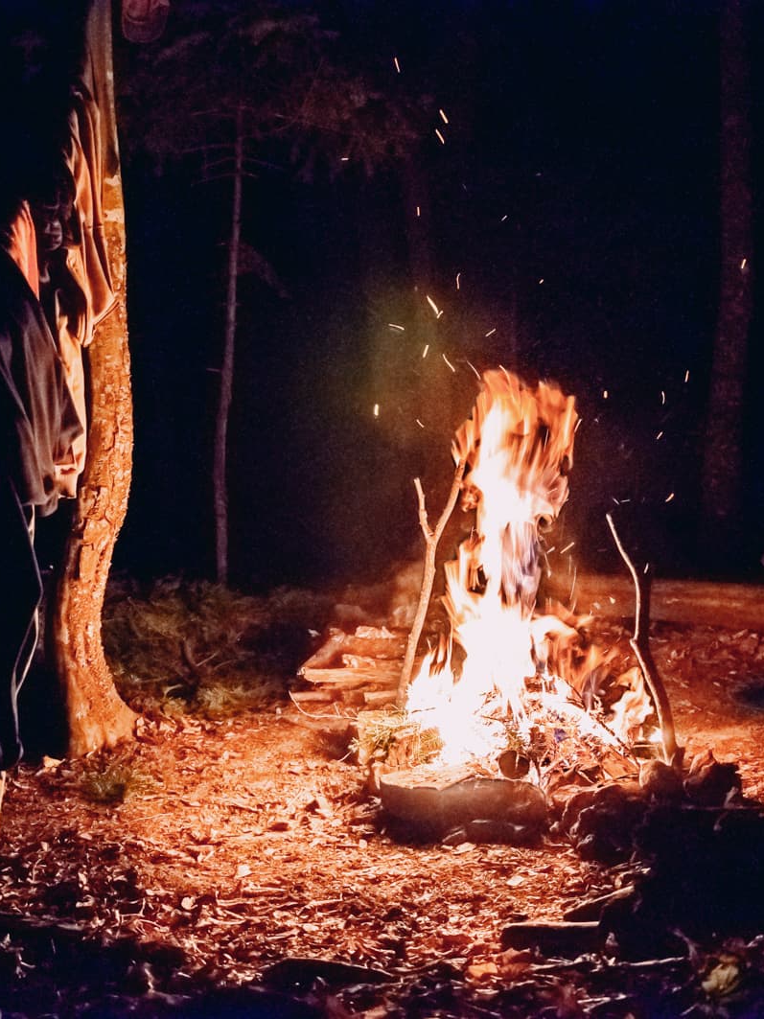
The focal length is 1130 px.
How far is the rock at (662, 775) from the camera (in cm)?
598.0
